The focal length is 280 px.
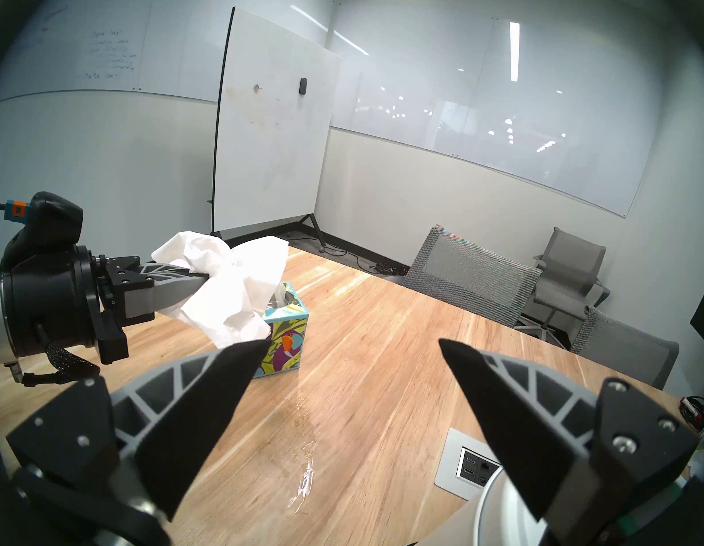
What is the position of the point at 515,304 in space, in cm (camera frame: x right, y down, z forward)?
(57.0, 10.9, 93.1)

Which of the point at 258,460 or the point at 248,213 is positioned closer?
the point at 258,460

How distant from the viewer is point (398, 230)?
2659 millimetres

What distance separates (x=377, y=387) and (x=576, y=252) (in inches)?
86.25

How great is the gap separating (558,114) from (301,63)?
198.5 cm

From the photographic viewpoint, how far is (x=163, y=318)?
555 millimetres

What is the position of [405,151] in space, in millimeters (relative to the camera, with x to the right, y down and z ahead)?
(474, -1083, 2413)

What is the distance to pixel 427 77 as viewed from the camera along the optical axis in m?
2.147

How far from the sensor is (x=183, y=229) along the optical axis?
2019mm

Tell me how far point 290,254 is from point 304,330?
1.747ft

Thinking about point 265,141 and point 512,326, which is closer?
point 512,326

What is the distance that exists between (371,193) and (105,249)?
85.82 inches

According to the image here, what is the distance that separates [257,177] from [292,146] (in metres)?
0.433

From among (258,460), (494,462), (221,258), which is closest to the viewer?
(221,258)

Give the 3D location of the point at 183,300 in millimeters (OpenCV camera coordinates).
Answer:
(-151, 24, 239)

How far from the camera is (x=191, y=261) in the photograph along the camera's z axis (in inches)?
10.13

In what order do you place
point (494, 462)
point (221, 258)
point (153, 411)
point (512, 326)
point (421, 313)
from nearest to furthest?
1. point (153, 411)
2. point (221, 258)
3. point (494, 462)
4. point (421, 313)
5. point (512, 326)

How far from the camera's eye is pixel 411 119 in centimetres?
231.3

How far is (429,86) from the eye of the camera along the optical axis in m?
2.162

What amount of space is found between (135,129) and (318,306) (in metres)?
1.697

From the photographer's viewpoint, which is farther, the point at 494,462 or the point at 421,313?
the point at 421,313

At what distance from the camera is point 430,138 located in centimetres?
228.7

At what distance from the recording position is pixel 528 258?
2.194 m
